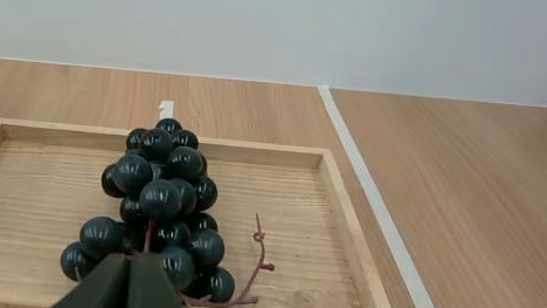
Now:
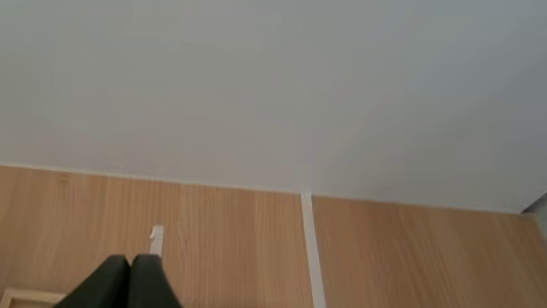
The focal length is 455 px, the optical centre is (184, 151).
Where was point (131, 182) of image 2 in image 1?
[137, 73]
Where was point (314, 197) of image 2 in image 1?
[332, 89]
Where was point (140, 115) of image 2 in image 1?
out of view
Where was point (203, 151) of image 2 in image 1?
[215, 24]
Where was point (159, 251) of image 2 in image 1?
[170, 116]
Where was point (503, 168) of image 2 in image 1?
[524, 33]
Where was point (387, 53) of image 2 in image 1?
out of view
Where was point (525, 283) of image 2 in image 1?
out of view
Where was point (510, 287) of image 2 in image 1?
out of view
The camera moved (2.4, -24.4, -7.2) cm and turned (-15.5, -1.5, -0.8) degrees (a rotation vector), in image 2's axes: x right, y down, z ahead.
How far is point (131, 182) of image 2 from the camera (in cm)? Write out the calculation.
Same point in image 1: (137, 73)
Lens distortion: small
Corrected for the turn = (137, 73) rotated by (15.5, 1.5, 0.8) degrees = (148, -64)
Parallax in y = -64 - 182 = -246 px
Pixels from centre = -64 - 151 = -215 px
Depth = (focal length · move down - pixels from centre · move ahead) / parallax = (455 · (-24.4) - (-215) · (-7.2)) / (-246) = (-11102 - 1548) / (-246) = -12650 / (-246) = 51.4 cm
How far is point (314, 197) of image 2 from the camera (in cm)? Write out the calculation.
Same point in image 1: (332, 89)
Lens distortion: small
Corrected for the turn = (332, 89) rotated by (15.5, 1.5, 0.8) degrees = (359, -43)
Parallax in y = -43 - 197 = -240 px
Pixels from centre = -43 - 151 = -194 px
Depth = (focal length · move down - pixels from centre · move ahead) / parallax = (455 · (-24.4) - (-194) · (-7.2)) / (-240) = (-11102 - 1396.8) / (-240) = -12498.8 / (-240) = 52.1 cm
